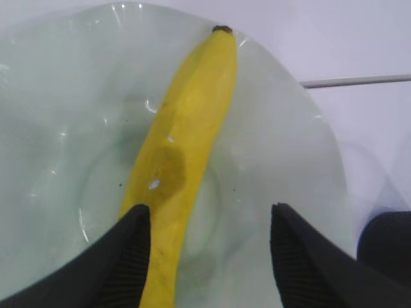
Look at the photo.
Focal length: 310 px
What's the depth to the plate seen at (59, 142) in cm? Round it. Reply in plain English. The plate seen at (59, 142) is at a depth of 19 centimetres.
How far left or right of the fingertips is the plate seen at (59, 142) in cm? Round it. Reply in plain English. The left-right offset of the plate seen at (59, 142) with respect to the end effector is 9 centimetres left.
